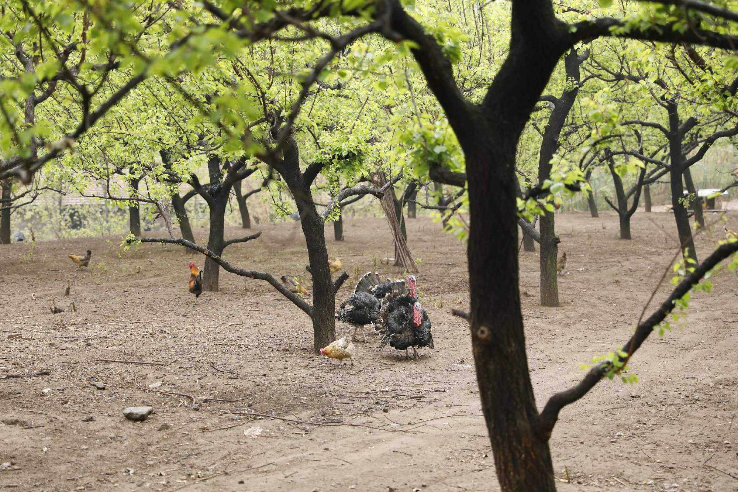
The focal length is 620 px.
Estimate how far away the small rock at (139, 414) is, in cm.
619.1
